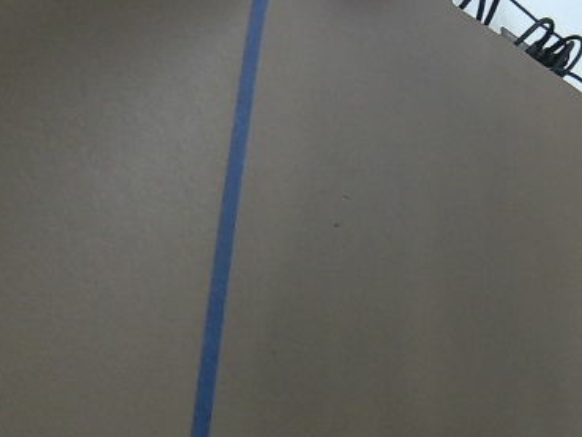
Operator: How far back from the lens is the spot at x=85, y=111, in cm? Number only.
Robot: 36.2
Operator: How far back from the lens is the spot at x=344, y=98, in cm? Number only.
Robot: 46.9
Operator: How far back from the lens is the spot at x=24, y=373, in cm? Number only.
Robot: 31.8
Operator: How far back from the lens is the spot at x=305, y=3, in cm? Number only.
Robot: 46.7
Operator: How far back from the lens is the spot at x=373, y=136, in cm? Number only.
Robot: 47.6
Operator: How far back from the lens is the spot at x=327, y=204, in cm? Number only.
Robot: 43.9
Operator: Estimate the true distance between the spot at x=541, y=13 and the spot at x=305, y=3. [cm] Number only.
Robot: 49.1
Operator: How far does the spot at x=327, y=204 sit from the spot at x=373, y=136, in cm? Number only.
Robot: 6.6
